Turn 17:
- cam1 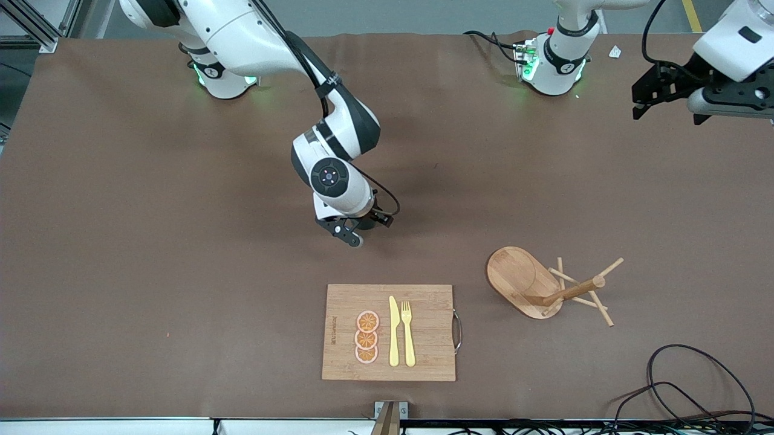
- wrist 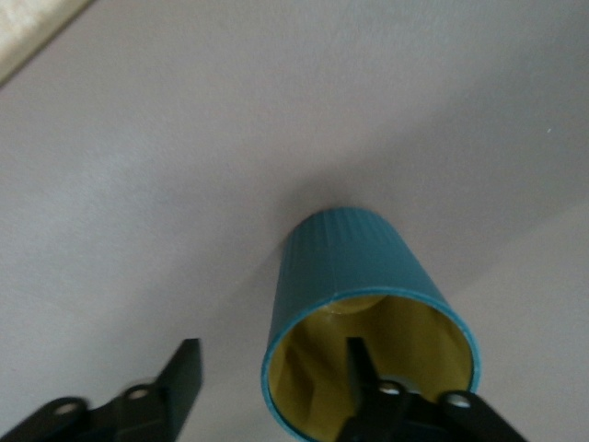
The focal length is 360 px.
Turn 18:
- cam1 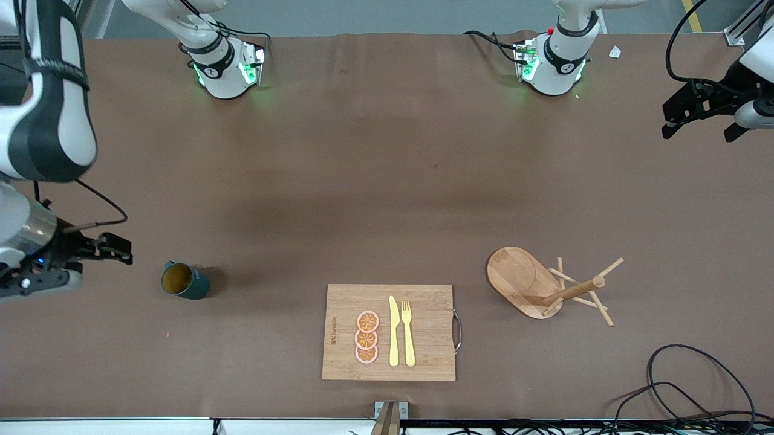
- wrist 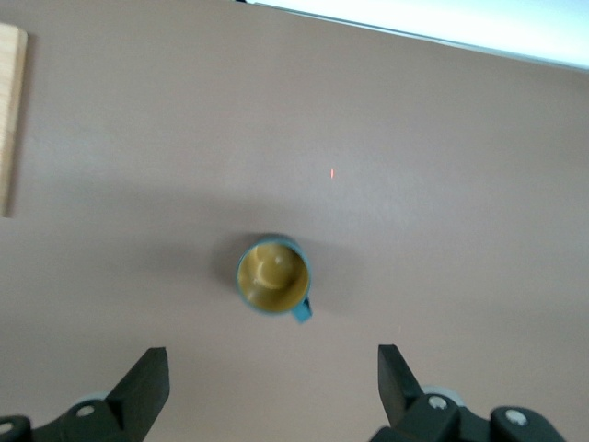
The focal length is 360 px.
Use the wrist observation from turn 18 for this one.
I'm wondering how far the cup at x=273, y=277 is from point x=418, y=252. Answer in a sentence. The vector from point x=418, y=252 to the cup at x=273, y=277 has a length of 7.7 inches.
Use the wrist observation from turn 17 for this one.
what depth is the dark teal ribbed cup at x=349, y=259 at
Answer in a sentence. Relative to the camera, the dark teal ribbed cup at x=349, y=259 sits at a depth of 5.6 inches.
